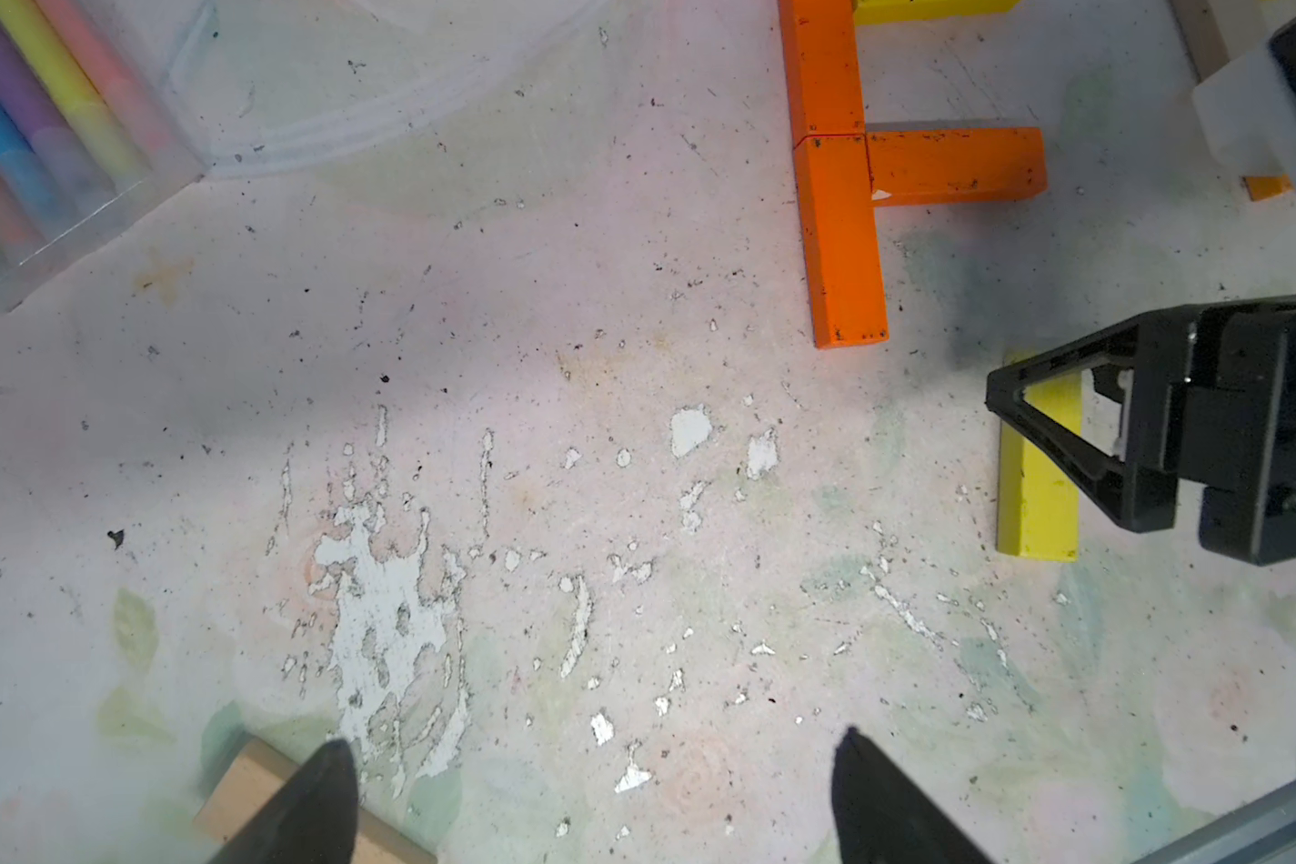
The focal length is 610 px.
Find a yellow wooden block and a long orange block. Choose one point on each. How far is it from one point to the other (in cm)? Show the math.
Yellow wooden block: at (1040, 497), depth ≈ 27.8 cm
Long orange block: at (961, 164), depth ≈ 28.2 cm
Offset in the image plane ≈ 14.7 cm
Depth offset = 28.2 - 27.8 = 0.4 cm
Total distance = sqrt(offset in the image plane^2 + depth offset^2) = sqrt(14.7^2 + 0.4^2) = 14.7 cm
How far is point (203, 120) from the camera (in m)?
0.255
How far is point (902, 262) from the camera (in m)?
0.291
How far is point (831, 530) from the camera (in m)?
0.278
